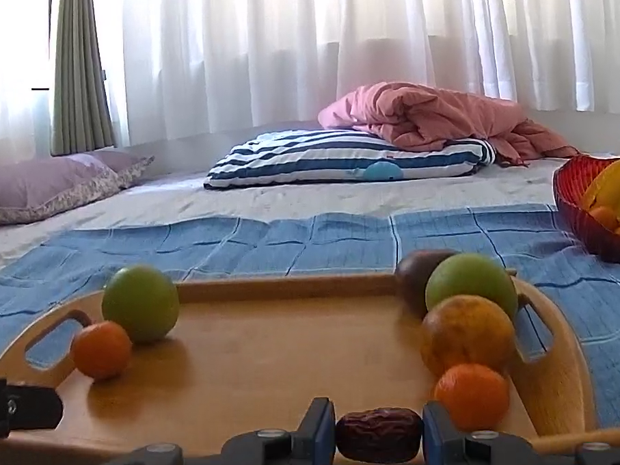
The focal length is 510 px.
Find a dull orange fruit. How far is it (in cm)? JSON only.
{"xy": [474, 392], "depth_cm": 23.5}
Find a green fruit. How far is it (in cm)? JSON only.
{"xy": [139, 297], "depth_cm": 34.0}
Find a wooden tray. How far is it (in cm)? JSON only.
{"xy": [253, 349], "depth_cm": 34.8}
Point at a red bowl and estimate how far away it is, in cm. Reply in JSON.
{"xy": [576, 173], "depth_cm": 62.2}
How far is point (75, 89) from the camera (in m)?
1.466
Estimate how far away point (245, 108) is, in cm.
168.4
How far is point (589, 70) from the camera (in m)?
1.593
